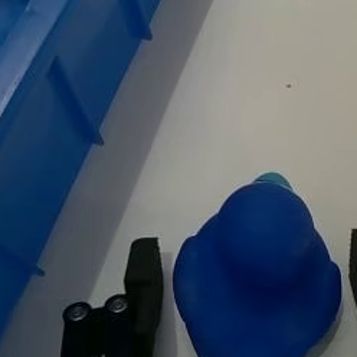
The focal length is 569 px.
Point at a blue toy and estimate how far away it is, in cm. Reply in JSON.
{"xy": [258, 279], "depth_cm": 14.0}
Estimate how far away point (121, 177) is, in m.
0.196
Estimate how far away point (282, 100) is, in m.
0.211
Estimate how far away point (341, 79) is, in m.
0.216
